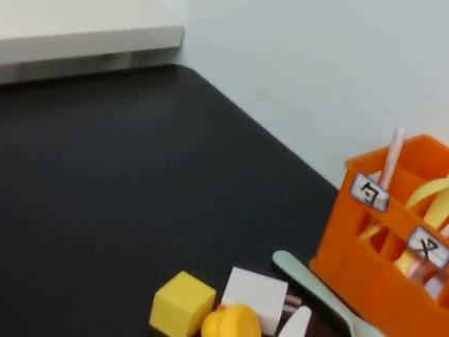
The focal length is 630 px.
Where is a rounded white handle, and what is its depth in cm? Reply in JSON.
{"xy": [283, 259], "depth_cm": 60.1}
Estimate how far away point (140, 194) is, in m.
0.621
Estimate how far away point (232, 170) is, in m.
0.697
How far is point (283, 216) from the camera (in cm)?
65.9
